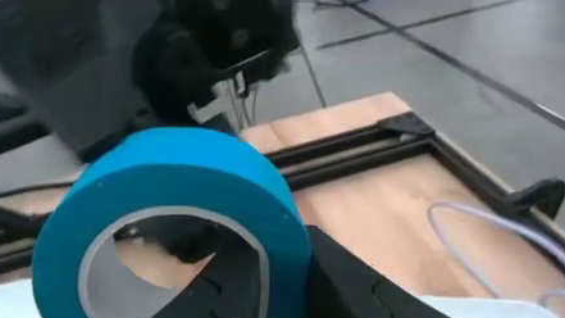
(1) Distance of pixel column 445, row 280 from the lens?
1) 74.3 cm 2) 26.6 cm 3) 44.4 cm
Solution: 3
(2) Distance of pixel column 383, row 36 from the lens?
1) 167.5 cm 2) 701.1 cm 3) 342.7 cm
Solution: 3
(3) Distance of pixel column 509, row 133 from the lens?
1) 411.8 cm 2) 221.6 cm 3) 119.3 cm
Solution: 2
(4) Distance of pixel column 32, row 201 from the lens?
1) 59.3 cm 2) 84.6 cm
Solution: 1
